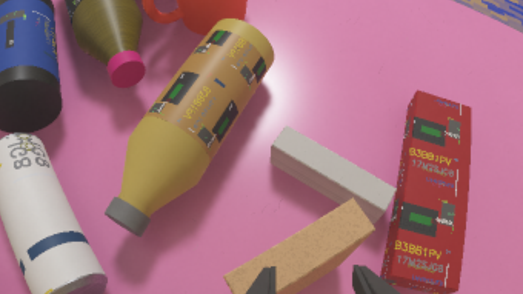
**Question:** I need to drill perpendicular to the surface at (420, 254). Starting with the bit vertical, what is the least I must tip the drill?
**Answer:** Around 0 deg

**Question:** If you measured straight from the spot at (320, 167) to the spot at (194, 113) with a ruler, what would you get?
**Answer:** Around 9.4 centimeters

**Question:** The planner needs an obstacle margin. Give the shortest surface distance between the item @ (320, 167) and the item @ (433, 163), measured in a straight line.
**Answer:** Around 0.7 centimeters

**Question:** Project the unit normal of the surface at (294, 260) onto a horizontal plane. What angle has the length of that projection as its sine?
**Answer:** Around 0 deg

